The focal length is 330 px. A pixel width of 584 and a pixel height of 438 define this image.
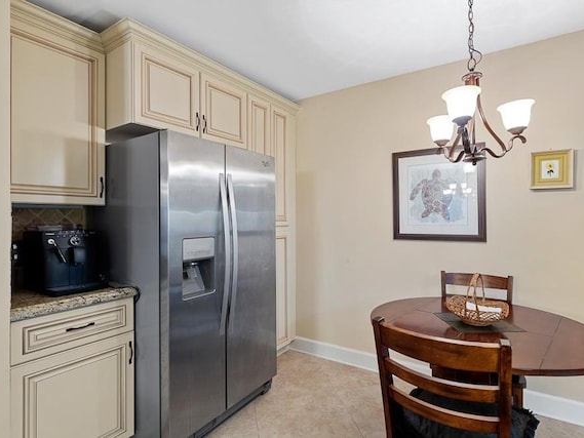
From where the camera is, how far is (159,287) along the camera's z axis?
1.71m

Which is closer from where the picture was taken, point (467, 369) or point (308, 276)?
point (467, 369)

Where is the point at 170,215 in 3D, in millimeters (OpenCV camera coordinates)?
(-628, -16, 1705)

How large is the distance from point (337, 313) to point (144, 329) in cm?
173

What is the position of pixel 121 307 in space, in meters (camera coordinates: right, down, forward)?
(-0.91, 0.47, 1.77)

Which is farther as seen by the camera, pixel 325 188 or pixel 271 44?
pixel 325 188

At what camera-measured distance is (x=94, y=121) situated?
1.97 meters

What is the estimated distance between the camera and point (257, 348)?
2260 mm

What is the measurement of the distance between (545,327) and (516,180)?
1.11m

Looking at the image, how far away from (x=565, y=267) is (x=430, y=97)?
1.50 meters

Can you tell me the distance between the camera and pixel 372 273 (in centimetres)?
280

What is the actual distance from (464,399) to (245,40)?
7.33 ft

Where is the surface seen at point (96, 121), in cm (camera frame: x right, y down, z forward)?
(-117, -58, 198)

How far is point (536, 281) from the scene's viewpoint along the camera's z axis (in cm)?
214

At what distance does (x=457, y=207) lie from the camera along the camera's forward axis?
7.93 feet

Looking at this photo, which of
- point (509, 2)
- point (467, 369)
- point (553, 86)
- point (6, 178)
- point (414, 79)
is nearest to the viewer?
point (467, 369)

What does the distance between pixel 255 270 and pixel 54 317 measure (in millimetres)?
1105

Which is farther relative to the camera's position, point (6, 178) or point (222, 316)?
point (222, 316)

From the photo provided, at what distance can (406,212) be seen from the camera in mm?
2625

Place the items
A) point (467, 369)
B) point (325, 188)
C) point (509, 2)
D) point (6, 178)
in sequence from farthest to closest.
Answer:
point (325, 188)
point (509, 2)
point (6, 178)
point (467, 369)

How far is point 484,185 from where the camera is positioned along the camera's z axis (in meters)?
2.31

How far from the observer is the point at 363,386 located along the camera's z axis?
2522mm

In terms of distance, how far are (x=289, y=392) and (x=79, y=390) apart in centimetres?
140
